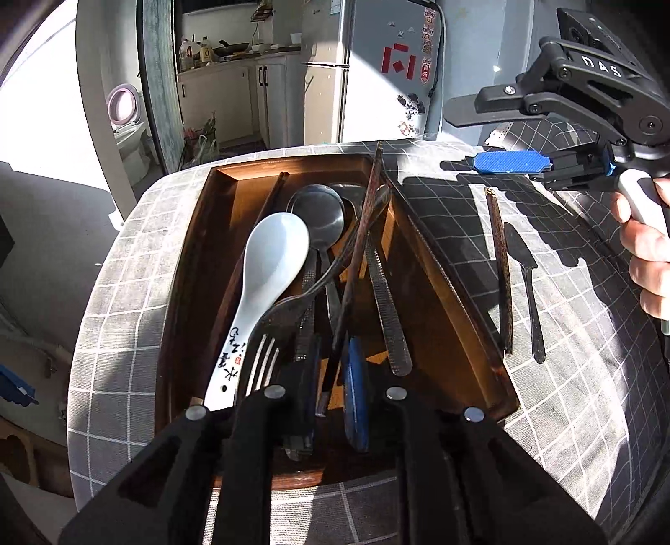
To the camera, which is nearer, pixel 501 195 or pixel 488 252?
pixel 488 252

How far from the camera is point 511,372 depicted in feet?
0.435

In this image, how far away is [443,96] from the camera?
726 millimetres

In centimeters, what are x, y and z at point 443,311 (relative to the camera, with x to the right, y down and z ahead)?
(7.0, 2.1, 15.1)

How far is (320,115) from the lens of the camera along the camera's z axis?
0.784 meters

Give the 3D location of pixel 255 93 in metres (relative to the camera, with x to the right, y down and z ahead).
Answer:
(-0.557, -1.329, 1.449)

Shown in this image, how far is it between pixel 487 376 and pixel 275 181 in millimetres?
247

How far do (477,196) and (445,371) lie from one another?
0.245 m

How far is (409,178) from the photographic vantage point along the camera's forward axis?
0.947 feet

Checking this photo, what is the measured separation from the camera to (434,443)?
5.3cm

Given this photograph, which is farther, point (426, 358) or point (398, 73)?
point (398, 73)

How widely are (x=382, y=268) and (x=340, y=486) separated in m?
0.135

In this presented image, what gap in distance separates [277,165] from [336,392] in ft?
0.743

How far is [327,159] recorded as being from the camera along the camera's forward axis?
25.8 cm

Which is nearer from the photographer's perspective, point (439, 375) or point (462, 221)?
point (439, 375)

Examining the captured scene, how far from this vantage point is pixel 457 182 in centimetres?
29.6

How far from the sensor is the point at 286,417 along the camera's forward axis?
0.070 metres

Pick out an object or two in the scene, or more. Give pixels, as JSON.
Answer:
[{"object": "cloth", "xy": [467, 279]}]
